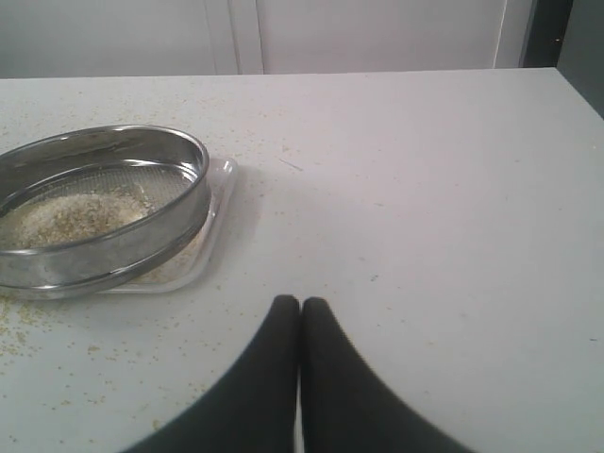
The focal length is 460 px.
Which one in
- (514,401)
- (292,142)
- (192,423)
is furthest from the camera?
(292,142)

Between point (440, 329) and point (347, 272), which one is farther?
point (347, 272)

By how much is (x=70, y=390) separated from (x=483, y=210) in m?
0.349

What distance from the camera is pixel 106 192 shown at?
18.29 inches

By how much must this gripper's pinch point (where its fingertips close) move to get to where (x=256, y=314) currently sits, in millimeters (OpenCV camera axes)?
(-32, 46, 214)

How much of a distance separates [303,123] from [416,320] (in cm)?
32.5

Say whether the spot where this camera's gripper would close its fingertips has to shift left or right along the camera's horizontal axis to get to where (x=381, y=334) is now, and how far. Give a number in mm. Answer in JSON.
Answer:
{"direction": "right", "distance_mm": 55}

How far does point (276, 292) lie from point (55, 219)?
191 mm

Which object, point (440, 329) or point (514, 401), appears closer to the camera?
point (514, 401)

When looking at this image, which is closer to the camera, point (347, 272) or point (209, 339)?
point (209, 339)

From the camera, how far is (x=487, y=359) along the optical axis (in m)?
0.294

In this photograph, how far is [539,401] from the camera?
270mm

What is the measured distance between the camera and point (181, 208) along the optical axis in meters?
0.360

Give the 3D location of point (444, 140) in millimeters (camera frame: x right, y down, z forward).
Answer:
(161, -75, 524)

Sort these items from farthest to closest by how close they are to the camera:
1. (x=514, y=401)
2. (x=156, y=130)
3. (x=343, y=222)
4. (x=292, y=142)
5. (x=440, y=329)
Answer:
(x=292, y=142)
(x=156, y=130)
(x=343, y=222)
(x=440, y=329)
(x=514, y=401)

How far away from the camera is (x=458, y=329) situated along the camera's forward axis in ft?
1.028

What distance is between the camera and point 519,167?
18.48 inches

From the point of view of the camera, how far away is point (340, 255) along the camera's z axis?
0.380m

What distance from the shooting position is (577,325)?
312mm

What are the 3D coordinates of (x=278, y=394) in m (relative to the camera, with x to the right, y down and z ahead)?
(-0.003, 0.030, 0.074)

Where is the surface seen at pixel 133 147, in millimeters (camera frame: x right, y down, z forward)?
(-174, -61, 486)

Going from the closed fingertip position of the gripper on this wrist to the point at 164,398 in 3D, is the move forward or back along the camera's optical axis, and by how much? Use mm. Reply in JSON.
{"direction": "forward", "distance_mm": 166}

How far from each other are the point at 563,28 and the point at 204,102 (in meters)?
0.770

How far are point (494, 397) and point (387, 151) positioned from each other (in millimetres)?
293

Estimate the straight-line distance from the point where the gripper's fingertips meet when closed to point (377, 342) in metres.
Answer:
0.204

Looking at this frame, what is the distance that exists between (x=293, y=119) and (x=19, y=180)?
0.307 m

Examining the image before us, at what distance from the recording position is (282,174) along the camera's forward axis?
48.5 centimetres
